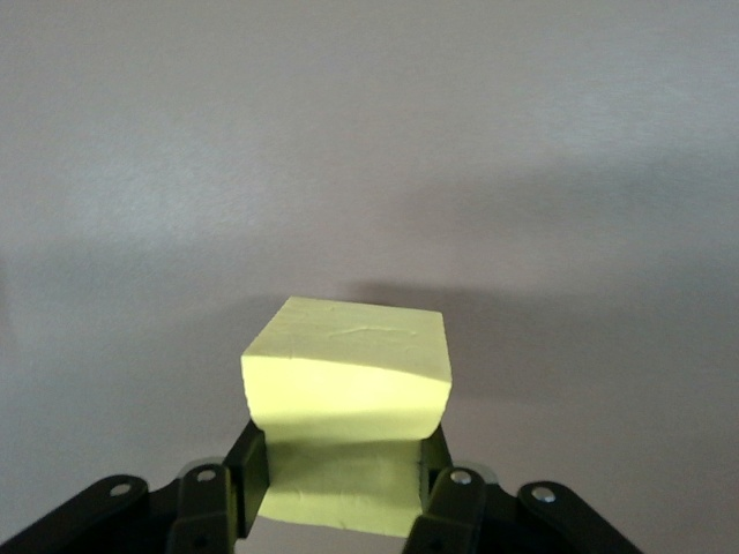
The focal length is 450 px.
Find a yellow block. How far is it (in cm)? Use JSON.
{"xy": [348, 381], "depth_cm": 13.1}
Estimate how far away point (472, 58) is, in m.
0.214
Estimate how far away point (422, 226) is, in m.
0.231
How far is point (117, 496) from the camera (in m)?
0.104
